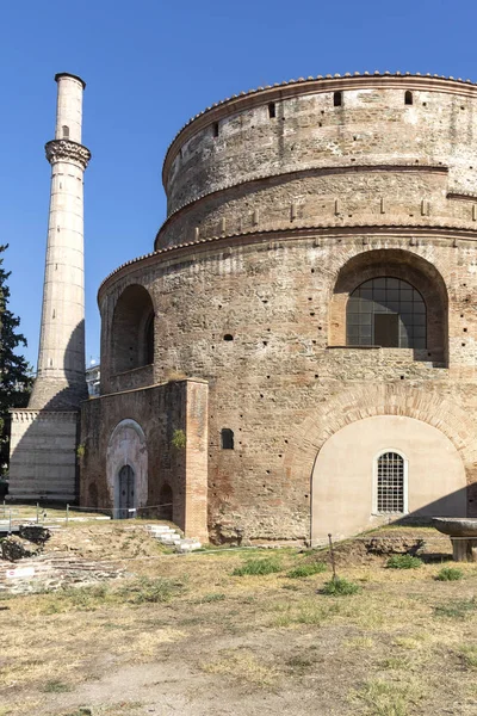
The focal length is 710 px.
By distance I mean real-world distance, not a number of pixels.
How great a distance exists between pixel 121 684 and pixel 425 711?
3002 mm

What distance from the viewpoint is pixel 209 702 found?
6.63 metres

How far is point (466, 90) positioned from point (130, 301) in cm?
1179

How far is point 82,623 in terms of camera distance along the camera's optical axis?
1009cm

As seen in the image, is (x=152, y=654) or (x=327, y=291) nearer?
(x=152, y=654)

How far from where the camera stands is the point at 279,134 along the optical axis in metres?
21.3

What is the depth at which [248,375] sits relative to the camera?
59.2 ft

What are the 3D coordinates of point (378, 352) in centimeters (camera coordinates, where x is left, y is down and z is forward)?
(-346, -13, 1764)

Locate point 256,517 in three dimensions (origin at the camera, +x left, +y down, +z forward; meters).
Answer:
(-0.45, 3.89, 17.47)

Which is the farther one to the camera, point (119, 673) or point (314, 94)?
point (314, 94)

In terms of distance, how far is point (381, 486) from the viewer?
55.9ft

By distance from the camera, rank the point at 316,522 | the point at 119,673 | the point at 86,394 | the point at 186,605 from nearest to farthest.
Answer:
the point at 119,673 → the point at 186,605 → the point at 316,522 → the point at 86,394

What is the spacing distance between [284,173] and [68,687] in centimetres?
1618

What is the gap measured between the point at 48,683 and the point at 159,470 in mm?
11340

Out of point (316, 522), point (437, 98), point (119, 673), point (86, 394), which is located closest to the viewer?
point (119, 673)

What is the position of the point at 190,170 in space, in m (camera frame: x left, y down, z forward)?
(1.61, -6.26, 23.81)

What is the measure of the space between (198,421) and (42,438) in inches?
393

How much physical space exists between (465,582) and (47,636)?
6.62 meters

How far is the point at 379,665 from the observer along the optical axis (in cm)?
754

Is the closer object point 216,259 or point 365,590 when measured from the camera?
point 365,590

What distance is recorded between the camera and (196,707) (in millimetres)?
6512

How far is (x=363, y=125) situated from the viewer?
20.5 m

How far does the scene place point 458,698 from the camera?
21.5 feet
